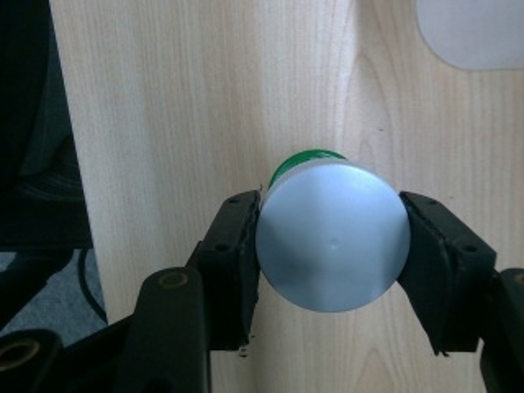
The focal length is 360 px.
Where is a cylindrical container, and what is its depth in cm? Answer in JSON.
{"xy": [333, 225], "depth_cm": 8.3}
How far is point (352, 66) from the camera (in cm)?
16.1
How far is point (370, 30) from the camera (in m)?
0.158
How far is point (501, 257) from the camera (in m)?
0.180
